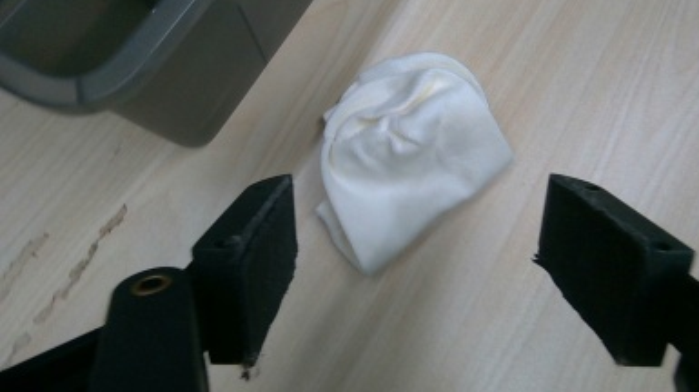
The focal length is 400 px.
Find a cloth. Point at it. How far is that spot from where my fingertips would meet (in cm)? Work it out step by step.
Where the fingertips would meet: at (418, 200), depth ≈ 11.4 cm
Cloth: at (414, 151), depth ≈ 17.1 cm
Forward = object depth − fingertip depth = 17.1 − 11.4 = 5.7 cm
Right of the fingertips ≈ 0.3 cm
Down from the fingertips ≈ -1.7 cm
Total distance = √(forward² + right² + down²) = √(5.7² + 0.3² + (-1.7)²) = 6.0 cm
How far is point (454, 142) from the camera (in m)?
0.177
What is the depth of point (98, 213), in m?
0.182
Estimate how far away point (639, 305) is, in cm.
7.0
